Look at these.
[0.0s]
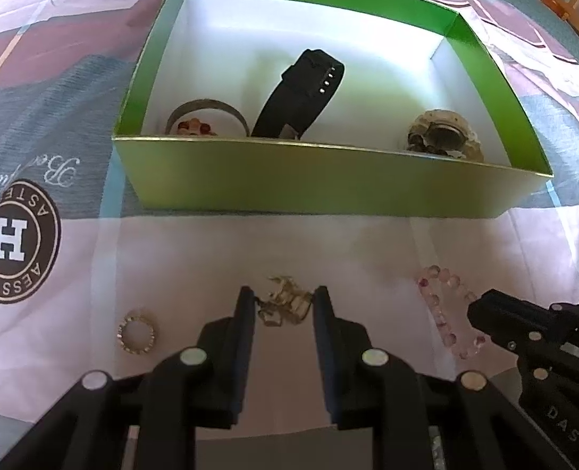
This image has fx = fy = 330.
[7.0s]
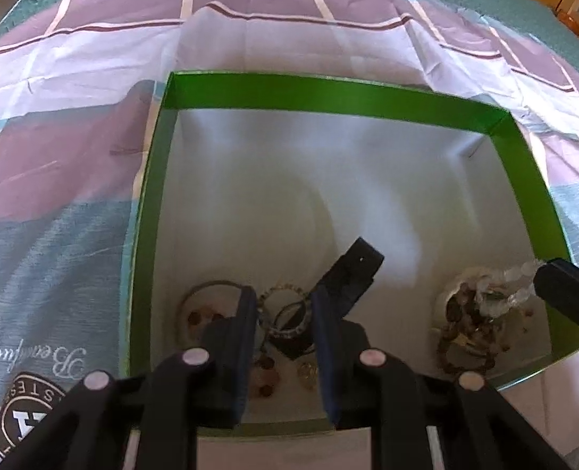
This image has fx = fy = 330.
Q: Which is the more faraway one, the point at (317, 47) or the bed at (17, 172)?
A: Looks like the point at (317, 47).
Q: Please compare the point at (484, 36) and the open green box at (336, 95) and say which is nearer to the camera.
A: The open green box at (336, 95) is the nearer one.
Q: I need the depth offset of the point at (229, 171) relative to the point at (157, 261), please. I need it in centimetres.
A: My estimate is 7.0 centimetres.
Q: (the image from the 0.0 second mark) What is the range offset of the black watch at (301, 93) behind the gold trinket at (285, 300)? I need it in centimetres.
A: Something like 4.6 centimetres.
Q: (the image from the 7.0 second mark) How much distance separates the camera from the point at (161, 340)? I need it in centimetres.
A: I'd say 16.9 centimetres.
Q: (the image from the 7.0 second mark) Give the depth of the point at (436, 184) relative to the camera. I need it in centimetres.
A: Its depth is about 26.5 centimetres.
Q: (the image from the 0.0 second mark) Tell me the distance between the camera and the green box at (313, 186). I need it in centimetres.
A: Its depth is about 17.4 centimetres.
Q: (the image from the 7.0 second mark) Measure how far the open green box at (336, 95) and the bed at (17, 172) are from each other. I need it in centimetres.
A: Roughly 27.8 centimetres in a straight line.
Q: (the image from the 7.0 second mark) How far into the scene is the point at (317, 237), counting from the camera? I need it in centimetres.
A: Roughly 22.9 centimetres from the viewpoint.
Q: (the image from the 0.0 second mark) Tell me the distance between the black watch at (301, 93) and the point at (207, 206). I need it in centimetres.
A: About 8.6 centimetres apart.
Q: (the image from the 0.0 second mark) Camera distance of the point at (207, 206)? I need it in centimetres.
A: I'd estimate 18.9 centimetres.
